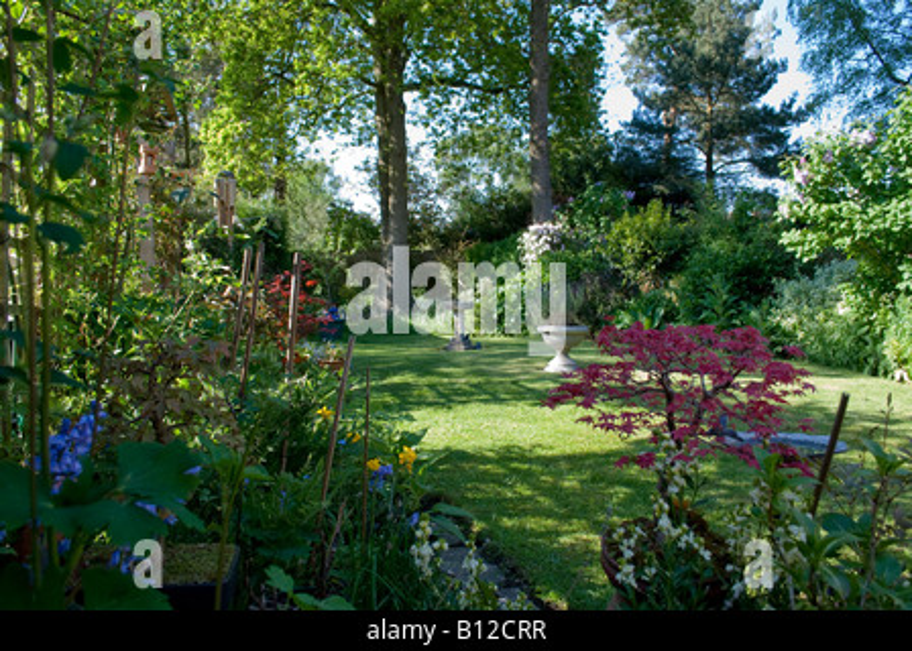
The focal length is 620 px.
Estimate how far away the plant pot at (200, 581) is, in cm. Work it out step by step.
Endpoints: (163, 576), (240, 576)
True size ≈ 17.6 cm
Size in the image = 240 − 163 = 77 px
Depth = focal length × true size ÷ size in the image = 620 × 17.6 ÷ 77 = 141.7 cm
